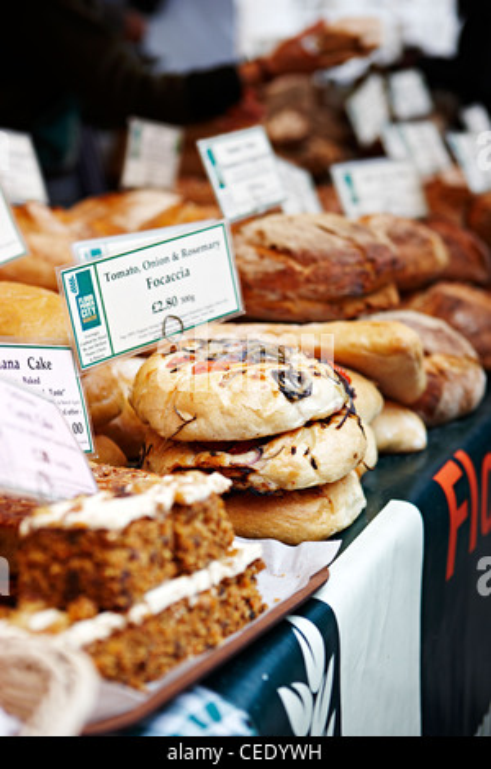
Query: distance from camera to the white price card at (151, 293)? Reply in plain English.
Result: The white price card at (151, 293) sits 0.982 metres from the camera.
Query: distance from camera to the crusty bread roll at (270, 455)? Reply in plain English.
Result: The crusty bread roll at (270, 455) sits 0.893 metres from the camera.
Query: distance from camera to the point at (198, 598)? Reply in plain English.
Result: The point at (198, 598) sits 0.737 metres from the camera.
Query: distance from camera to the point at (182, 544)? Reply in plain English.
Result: The point at (182, 544) sits 0.737 metres from the camera.
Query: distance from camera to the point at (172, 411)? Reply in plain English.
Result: The point at (172, 411) sits 0.904 metres from the camera.
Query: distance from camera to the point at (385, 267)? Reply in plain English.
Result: The point at (385, 267) sits 1.279 metres from the camera.
